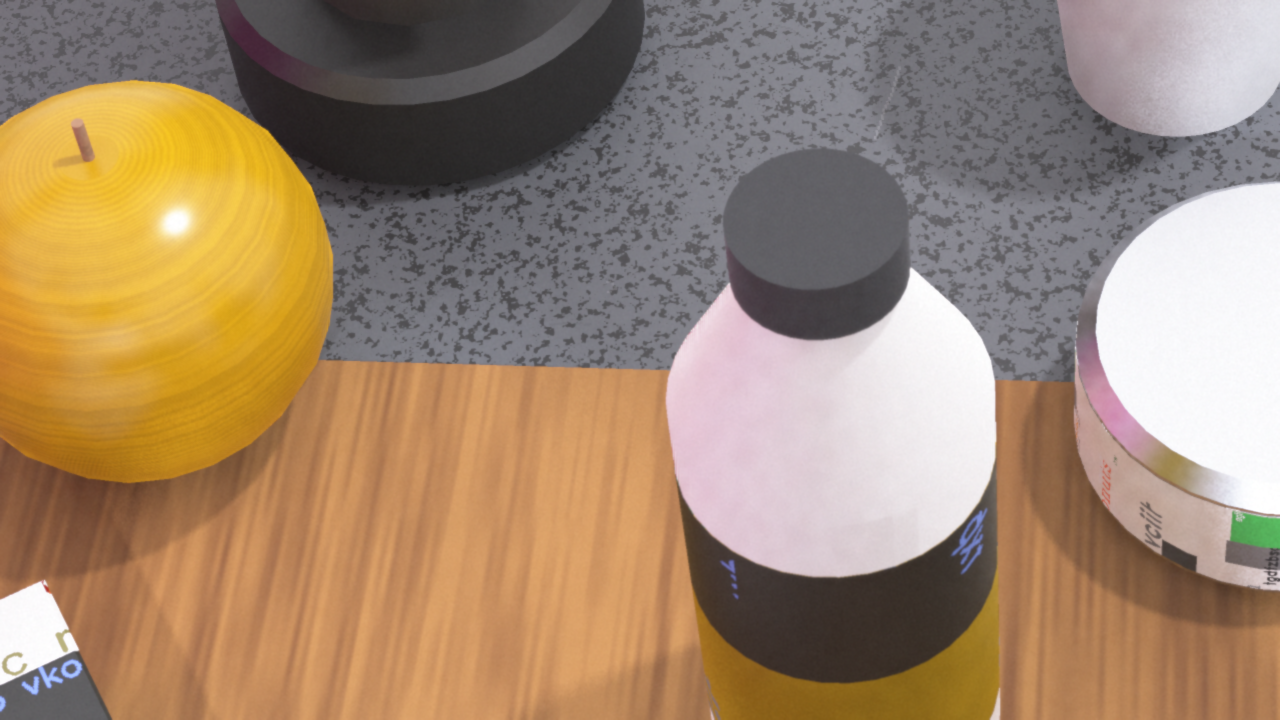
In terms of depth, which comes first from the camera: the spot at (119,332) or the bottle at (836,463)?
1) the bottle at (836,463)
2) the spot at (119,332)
1
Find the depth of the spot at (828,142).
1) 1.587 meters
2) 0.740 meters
2
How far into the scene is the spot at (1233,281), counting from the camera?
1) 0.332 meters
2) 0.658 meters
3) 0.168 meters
2
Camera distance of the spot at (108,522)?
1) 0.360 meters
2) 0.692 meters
2
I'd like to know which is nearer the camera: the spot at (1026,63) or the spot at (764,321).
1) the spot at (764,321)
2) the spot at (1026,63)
1
